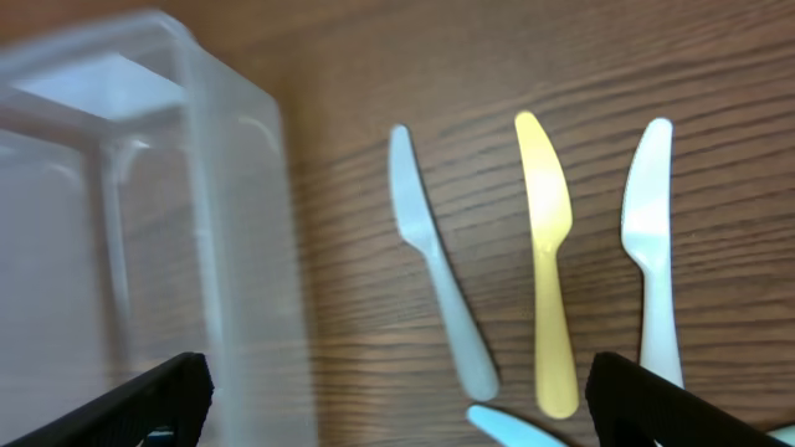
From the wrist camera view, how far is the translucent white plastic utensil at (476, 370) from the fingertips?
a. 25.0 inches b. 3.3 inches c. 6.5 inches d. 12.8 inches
c
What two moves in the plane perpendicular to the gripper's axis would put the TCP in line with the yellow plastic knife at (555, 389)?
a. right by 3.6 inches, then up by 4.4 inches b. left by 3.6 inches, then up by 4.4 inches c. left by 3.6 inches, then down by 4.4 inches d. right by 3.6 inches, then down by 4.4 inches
d
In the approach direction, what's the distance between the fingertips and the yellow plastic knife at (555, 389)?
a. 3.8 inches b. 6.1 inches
a
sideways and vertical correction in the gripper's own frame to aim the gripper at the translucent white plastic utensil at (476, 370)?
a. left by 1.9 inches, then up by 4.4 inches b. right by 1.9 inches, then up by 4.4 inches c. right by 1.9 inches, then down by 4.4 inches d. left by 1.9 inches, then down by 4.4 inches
c
